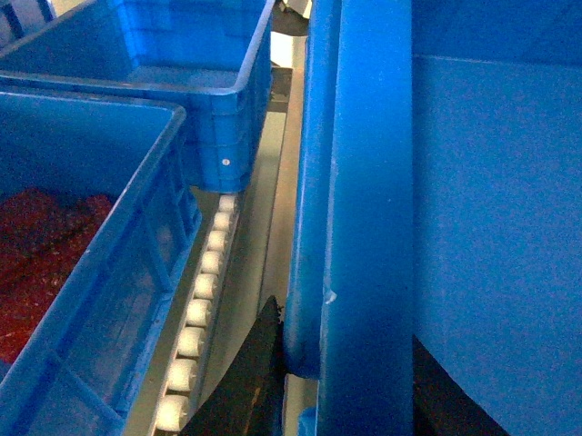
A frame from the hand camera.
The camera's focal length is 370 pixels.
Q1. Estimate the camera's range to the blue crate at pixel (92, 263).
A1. About 9.6 inches from the camera.

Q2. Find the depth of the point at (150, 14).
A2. The camera is 28.9 inches from the point at (150, 14).

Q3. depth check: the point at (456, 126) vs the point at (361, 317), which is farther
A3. The point at (456, 126), I'd say.

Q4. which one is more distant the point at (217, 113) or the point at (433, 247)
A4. I'd go with the point at (217, 113).

